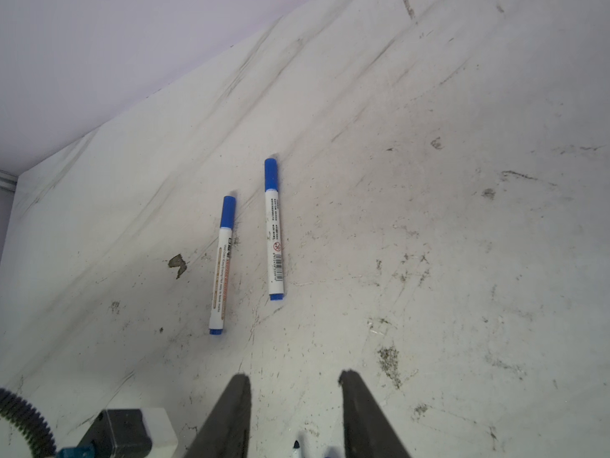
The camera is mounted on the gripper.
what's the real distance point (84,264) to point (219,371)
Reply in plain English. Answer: About 12.0 inches.
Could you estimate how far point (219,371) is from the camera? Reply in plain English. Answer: Roughly 11.0 inches from the viewpoint.
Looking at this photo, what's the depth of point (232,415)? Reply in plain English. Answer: I'd estimate 2.9 inches.
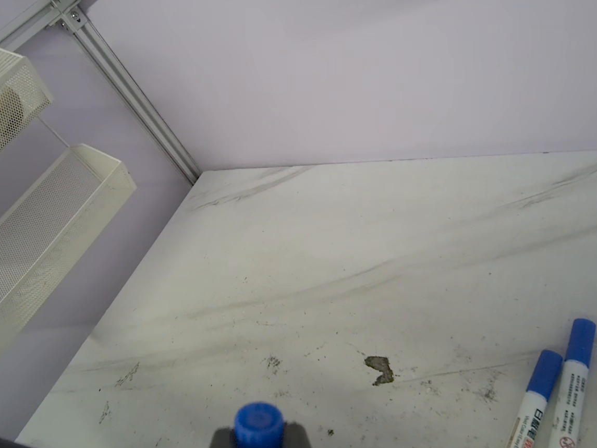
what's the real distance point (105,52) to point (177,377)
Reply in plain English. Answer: About 22.2 inches.
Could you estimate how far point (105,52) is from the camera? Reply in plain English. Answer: Roughly 24.9 inches from the viewpoint.
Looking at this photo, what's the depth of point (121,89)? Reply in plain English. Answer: I'd estimate 26.3 inches.
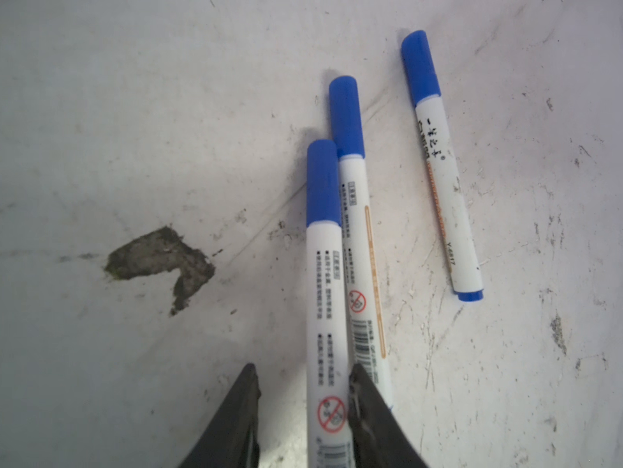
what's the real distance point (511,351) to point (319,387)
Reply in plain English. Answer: About 5.9 inches.
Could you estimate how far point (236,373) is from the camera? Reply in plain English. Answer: Roughly 3.8 inches from the viewpoint.
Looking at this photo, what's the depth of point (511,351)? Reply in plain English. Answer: I'd estimate 6.6 inches.
